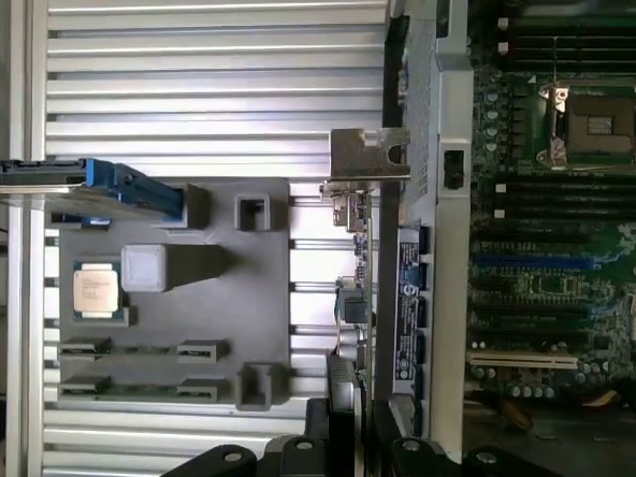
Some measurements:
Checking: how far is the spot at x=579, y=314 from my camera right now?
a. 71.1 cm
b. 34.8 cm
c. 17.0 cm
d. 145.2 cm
b
